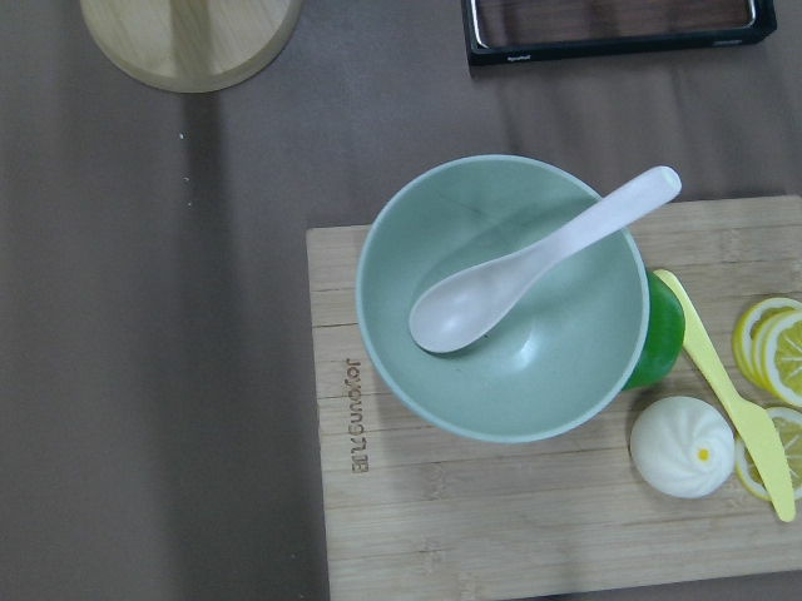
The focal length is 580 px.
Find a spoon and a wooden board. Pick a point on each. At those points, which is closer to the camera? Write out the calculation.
Spoon: pixel (460, 307), depth ≈ 30.5 cm
Wooden board: pixel (173, 44), depth ≈ 38.3 cm
Comparison: 30.5 < 38.3
Closer: spoon
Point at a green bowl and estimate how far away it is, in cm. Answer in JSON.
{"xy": [560, 356], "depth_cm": 30.1}
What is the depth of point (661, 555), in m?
0.362
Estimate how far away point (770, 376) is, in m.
0.359
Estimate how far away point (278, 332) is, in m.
0.375
